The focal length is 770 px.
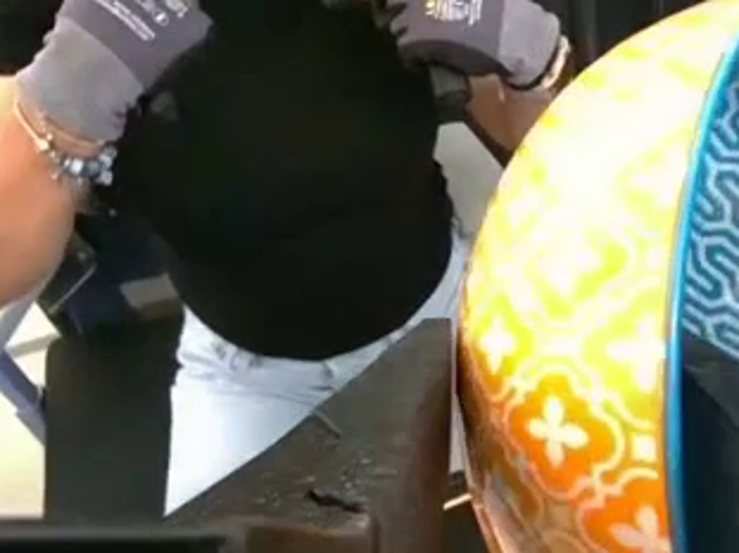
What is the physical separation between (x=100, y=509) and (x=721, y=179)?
82.5cm

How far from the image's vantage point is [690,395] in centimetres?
8.1

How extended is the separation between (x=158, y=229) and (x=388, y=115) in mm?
226

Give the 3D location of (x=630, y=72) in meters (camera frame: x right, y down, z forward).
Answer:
(0.031, -0.025, 0.088)

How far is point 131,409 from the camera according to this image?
950mm

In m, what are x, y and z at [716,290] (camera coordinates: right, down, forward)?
(0.071, 0.003, 0.149)

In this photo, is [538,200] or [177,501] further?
[177,501]

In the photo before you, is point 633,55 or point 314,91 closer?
point 633,55

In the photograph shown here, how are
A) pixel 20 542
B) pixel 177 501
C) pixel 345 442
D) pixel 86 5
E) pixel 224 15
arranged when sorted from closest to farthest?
pixel 20 542
pixel 345 442
pixel 86 5
pixel 224 15
pixel 177 501

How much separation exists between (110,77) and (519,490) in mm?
411

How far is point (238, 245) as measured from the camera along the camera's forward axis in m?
0.70

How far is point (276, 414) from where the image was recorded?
32.43 inches

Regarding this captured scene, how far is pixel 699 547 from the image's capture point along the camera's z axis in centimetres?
8.1

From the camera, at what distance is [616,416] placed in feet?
0.25

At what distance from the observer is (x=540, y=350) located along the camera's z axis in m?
0.08

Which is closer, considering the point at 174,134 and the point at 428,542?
the point at 428,542

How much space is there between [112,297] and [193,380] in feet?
0.81

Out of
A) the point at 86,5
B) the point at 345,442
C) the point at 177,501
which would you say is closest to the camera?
the point at 345,442

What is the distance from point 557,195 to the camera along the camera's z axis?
3.41 inches

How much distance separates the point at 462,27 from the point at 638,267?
42.5cm

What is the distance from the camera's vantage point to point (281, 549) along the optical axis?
0.141 feet

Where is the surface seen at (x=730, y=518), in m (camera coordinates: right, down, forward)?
(0.035, 0.024, 0.073)

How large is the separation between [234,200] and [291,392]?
0.25 m
